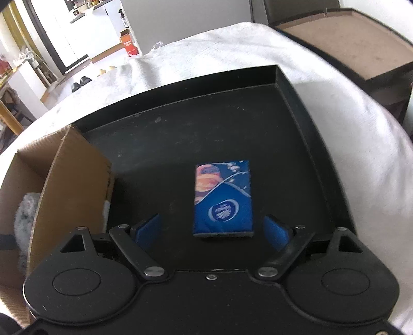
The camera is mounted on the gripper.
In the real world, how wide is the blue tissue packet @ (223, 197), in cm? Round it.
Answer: 5
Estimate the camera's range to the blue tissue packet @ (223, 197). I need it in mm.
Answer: 156
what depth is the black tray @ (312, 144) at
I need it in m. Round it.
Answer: 0.18
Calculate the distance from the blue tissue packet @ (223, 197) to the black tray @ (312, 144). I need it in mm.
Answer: 107
